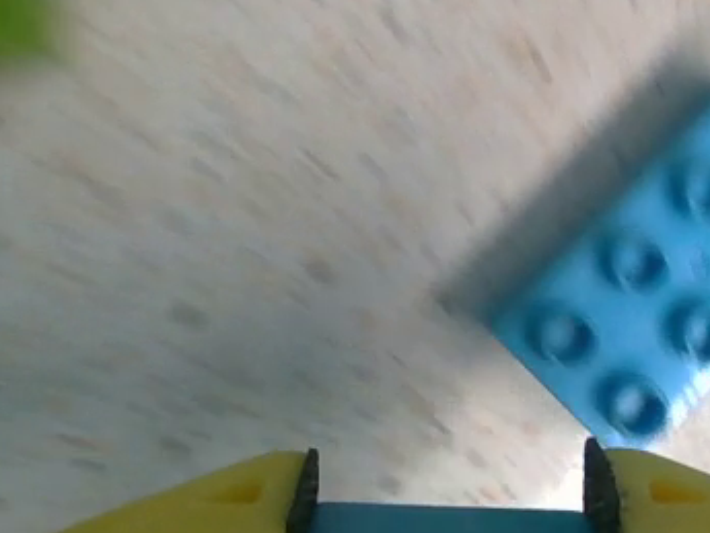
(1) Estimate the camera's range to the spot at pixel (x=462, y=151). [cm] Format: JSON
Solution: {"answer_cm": 14.2}
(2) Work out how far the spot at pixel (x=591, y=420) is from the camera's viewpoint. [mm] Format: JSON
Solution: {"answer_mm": 127}
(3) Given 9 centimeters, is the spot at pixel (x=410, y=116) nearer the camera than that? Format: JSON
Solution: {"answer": false}
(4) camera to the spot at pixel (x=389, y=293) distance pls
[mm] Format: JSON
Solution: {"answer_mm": 144}
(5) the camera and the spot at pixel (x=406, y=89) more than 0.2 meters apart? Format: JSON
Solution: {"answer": false}
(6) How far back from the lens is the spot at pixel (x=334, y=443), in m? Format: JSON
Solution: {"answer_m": 0.147}
